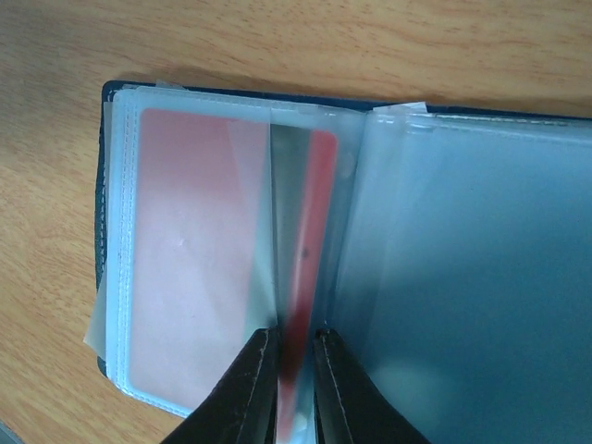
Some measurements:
**With the least rotation, the arm should get the wallet off the edge of the image. Should the camera yaw left or right?**
left

**With y measured upward from the image's bottom edge, is the y of the wallet greater than the y of the reddish credit card at [324, 142]?**
no

**Looking from the camera, should the label 'the reddish credit card at [324, 142] is on the right of the wallet' be rejected?**
yes

